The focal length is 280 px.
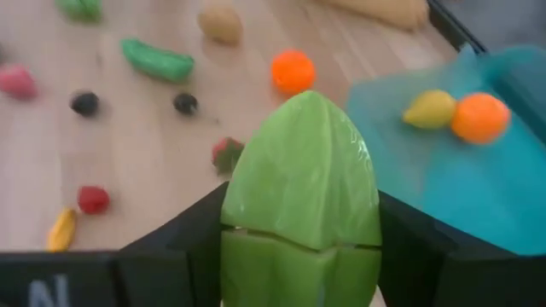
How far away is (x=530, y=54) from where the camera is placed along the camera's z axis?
1.058 ft

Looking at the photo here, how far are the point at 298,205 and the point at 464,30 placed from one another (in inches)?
18.47

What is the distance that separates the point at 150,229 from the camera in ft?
0.796

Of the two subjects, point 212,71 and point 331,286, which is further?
point 212,71

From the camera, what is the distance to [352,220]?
7.9cm

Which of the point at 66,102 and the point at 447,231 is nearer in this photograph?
the point at 447,231

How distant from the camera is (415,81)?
0.957ft

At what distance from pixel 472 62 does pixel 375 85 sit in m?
0.132

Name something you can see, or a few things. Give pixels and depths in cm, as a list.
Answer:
- light-green toy fruit [300, 182]: 7.9 cm

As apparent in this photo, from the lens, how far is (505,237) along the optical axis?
0.270m

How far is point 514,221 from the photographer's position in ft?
0.919

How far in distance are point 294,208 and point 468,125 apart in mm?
306

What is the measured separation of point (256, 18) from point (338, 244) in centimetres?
39.0

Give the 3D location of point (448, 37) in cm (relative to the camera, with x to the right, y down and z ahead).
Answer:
(26.9, -17.2, 41.8)

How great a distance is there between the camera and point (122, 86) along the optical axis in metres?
0.317

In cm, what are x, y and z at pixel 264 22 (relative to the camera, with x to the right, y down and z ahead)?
(-1.0, -18.4, 39.5)

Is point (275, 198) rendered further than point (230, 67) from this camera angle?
No

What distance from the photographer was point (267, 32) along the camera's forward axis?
386 millimetres
